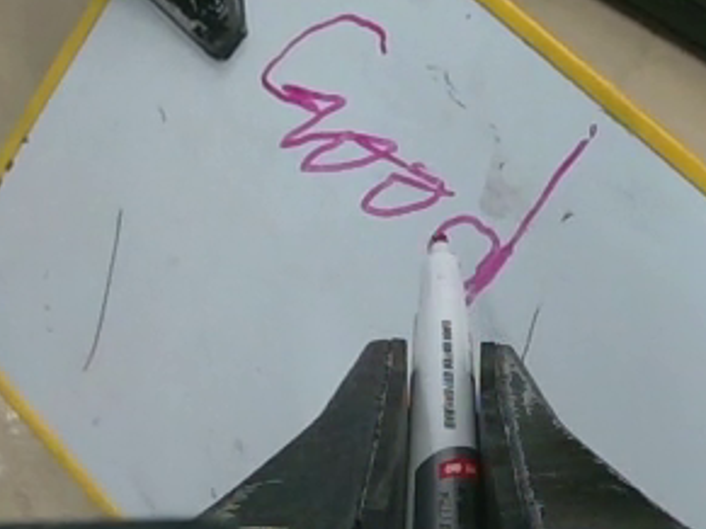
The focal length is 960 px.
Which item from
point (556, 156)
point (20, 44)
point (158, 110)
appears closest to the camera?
point (556, 156)

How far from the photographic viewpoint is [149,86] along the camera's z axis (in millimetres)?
305

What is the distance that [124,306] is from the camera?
315mm

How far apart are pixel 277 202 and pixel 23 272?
0.331 ft

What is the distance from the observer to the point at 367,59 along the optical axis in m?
0.272

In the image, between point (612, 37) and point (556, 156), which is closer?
point (556, 156)

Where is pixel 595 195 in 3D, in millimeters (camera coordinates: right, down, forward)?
(64, -18, 246)

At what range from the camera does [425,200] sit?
267mm

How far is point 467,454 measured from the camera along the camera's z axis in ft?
0.391

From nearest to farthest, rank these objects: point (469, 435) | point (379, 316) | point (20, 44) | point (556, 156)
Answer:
point (469, 435), point (556, 156), point (379, 316), point (20, 44)

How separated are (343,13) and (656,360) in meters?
0.130

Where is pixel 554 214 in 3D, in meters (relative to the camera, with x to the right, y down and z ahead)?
(0.054, -0.013, 0.251)

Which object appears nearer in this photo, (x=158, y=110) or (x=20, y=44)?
(x=158, y=110)

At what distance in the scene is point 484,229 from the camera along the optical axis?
0.260 meters

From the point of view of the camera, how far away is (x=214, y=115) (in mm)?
295

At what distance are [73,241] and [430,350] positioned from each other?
8.05 inches

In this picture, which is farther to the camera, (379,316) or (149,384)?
(149,384)

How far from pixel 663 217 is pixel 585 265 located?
0.078 ft

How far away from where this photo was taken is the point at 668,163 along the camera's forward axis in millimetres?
237

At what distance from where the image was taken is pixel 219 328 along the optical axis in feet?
0.984

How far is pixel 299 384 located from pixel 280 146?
0.232ft

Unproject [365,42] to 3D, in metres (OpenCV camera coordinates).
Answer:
(0.004, -0.063, 0.272)

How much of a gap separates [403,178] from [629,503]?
19.3 centimetres
